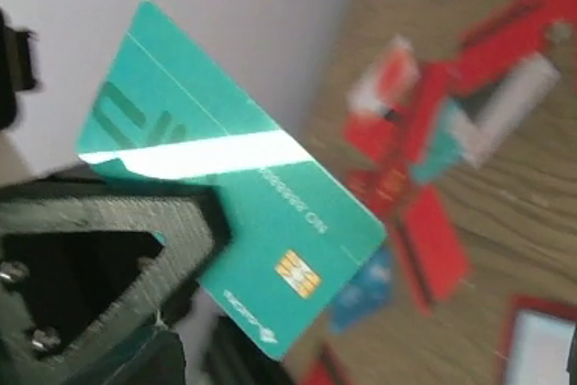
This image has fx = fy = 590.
- Rotate the picture 90 degrees anticlockwise: which edge, top or bottom, is the teal credit card at pixel (x=168, y=118) now closer to?
- Bottom.
- If objects in the photo were listed from top to bottom, which of the teal credit card at pixel (x=168, y=118) or the blue VIP card at pixel (x=367, y=293) would come later?
- The blue VIP card.
- If the image were flipped so that up becomes down, which side of the blue VIP card at pixel (x=367, y=293) would the teal credit card at pixel (x=168, y=118) be on, right or left?
- Left.
- Would the blue VIP card at pixel (x=367, y=293) need a longer hook than the teal credit card at pixel (x=168, y=118) to pull it in to the camera?
- Yes.
- First claim: the blue VIP card at pixel (x=367, y=293) is not nearer the camera than the teal credit card at pixel (x=168, y=118). Second claim: the teal credit card at pixel (x=168, y=118) is not nearer the camera than the blue VIP card at pixel (x=367, y=293). Which is accurate, the first claim or the second claim?
- The first claim.
